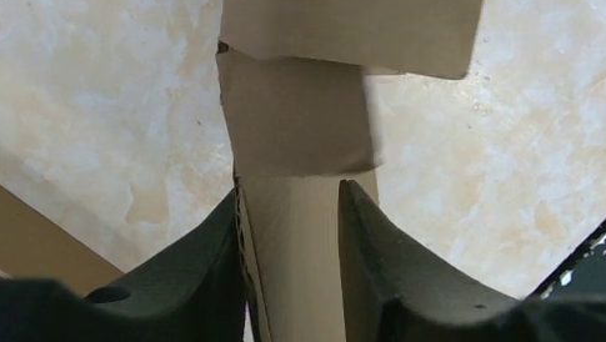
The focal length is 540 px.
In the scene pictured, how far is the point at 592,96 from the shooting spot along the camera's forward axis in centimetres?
31.3

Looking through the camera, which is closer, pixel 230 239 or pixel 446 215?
pixel 230 239

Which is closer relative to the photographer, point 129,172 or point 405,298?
point 405,298

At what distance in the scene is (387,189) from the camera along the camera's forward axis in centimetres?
34.5

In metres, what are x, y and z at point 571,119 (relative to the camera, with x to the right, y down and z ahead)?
(0.159, -0.031, 0.319)

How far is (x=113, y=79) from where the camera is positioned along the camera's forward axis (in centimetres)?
32.9

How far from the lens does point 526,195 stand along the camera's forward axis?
1.116 feet

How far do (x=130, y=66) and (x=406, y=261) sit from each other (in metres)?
0.274

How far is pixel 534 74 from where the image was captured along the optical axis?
31.0 cm

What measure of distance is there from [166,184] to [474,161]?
0.196m

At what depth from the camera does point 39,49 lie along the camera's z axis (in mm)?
324

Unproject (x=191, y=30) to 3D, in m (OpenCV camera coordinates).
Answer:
(-0.066, -0.083, 0.314)

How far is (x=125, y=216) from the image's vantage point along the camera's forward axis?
1.198 feet

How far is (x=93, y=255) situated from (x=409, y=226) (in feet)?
0.705

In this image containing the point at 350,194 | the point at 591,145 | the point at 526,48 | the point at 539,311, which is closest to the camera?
the point at 539,311

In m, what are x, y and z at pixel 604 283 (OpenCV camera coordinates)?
(0.196, 0.073, 0.358)

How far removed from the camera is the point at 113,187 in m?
0.358

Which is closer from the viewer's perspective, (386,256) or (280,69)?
(386,256)

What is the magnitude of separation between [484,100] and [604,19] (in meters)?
0.078

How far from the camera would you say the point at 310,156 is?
127 mm

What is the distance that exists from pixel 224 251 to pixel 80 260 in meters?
0.298

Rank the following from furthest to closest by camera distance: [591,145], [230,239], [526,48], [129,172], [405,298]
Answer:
[129,172] > [591,145] > [526,48] > [230,239] > [405,298]

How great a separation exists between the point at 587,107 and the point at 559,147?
2.9 centimetres
